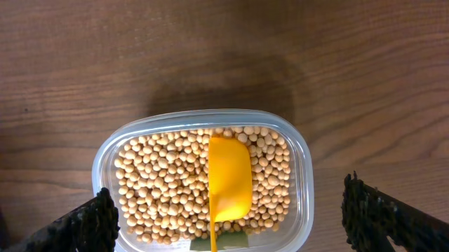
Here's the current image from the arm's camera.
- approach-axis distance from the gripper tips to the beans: 3 in
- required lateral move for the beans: left
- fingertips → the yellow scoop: 3 in
